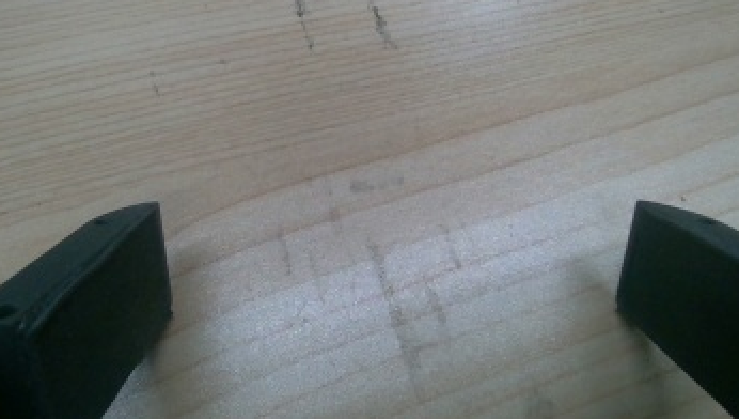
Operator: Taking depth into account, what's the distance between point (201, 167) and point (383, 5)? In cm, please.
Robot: 7.0
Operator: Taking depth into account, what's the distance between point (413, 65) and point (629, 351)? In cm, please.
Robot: 8.3
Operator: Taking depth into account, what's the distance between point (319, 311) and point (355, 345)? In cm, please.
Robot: 1.0
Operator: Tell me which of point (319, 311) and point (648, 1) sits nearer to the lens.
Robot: point (319, 311)
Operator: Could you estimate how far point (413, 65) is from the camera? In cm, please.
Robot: 12.4
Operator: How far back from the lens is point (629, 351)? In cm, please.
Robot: 9.5
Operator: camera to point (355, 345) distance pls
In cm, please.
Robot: 9.3
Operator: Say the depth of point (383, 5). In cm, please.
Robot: 13.2
